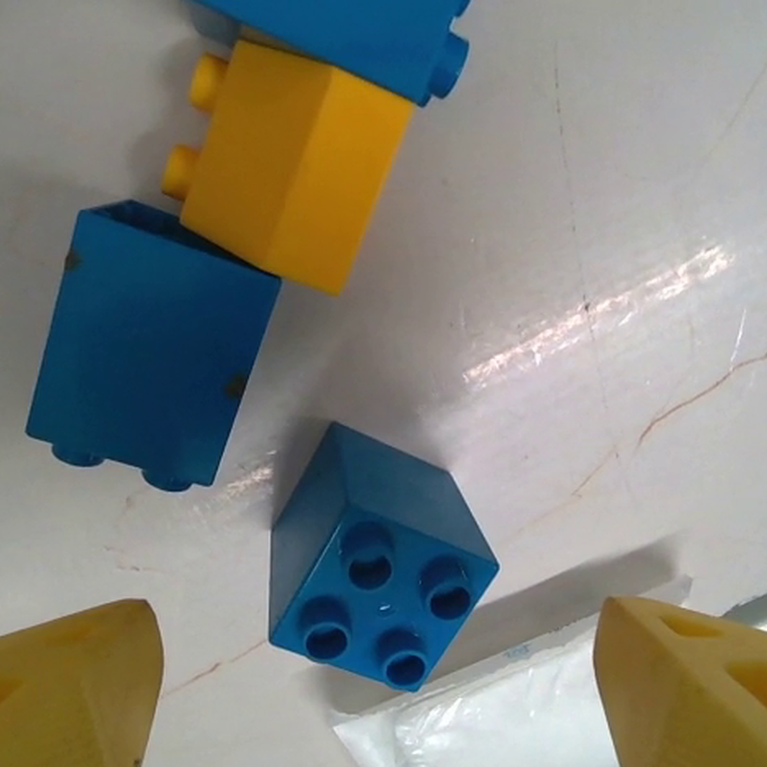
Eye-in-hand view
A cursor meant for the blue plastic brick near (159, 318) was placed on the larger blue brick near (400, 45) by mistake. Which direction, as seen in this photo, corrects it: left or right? left
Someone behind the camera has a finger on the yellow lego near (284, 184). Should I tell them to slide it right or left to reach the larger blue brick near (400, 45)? right
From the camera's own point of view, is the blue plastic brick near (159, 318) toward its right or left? left
